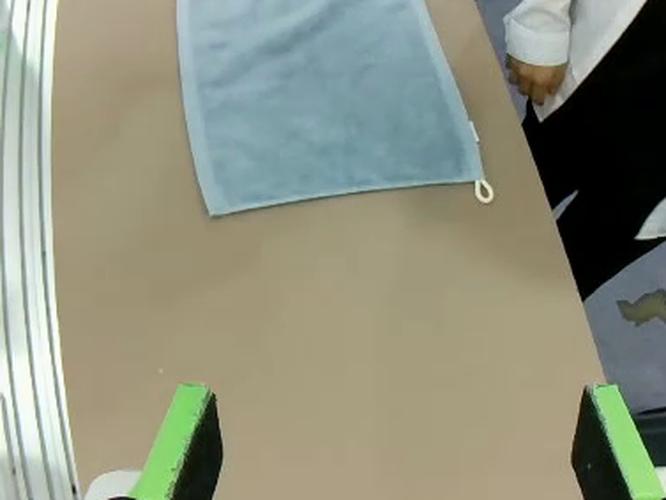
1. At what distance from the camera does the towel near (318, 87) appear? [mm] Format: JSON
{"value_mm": 784}
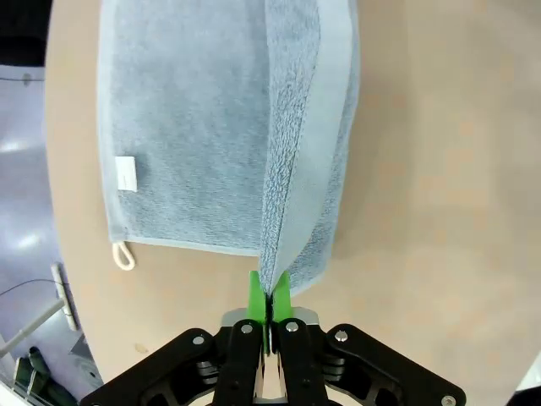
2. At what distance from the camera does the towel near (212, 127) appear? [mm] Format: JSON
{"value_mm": 233}
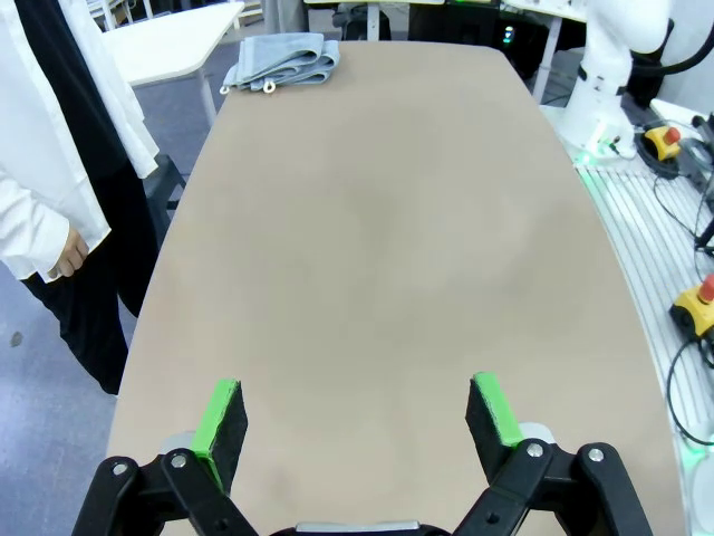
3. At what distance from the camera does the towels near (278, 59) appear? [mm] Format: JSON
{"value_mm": 716}
